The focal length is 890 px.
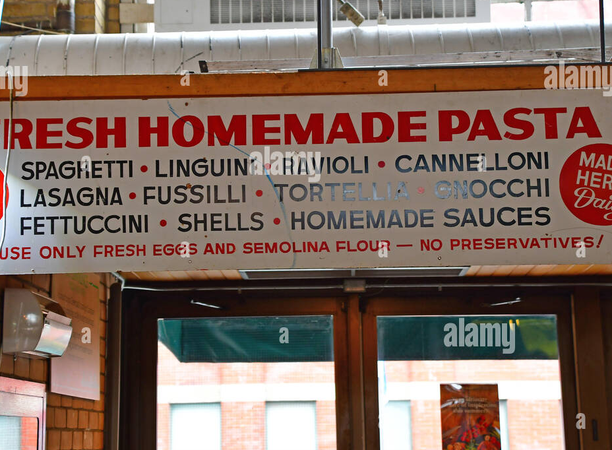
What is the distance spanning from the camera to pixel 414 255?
11.2 ft

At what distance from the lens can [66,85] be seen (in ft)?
11.7

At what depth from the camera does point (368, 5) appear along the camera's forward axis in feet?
20.3

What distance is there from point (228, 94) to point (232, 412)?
287cm

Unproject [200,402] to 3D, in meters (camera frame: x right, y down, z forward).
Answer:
(-0.69, 1.17, 5.89)

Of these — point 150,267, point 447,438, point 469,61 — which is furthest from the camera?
point 447,438

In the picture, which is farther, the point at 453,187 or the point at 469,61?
the point at 469,61

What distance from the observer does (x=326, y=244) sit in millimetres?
3445

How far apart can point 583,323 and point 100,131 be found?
148 inches

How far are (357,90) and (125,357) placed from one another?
308 cm

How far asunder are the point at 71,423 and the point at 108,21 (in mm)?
3025

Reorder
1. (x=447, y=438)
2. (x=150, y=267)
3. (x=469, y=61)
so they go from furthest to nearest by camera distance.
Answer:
(x=447, y=438) > (x=469, y=61) > (x=150, y=267)

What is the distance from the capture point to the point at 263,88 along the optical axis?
3.58 metres

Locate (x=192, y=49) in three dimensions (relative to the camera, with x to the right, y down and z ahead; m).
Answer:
(-0.68, -1.06, 5.31)

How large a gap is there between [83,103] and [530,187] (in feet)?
5.90

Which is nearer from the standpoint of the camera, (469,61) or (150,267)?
(150,267)

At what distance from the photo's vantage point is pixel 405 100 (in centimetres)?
356

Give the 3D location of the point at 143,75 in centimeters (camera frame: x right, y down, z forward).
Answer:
(-66, -61, 359)

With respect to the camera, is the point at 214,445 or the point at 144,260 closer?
the point at 144,260

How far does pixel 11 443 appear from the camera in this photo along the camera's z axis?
144 inches

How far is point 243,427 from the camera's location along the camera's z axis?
5856 mm

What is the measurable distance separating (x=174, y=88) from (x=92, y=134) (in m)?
0.38

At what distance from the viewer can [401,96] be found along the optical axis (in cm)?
357
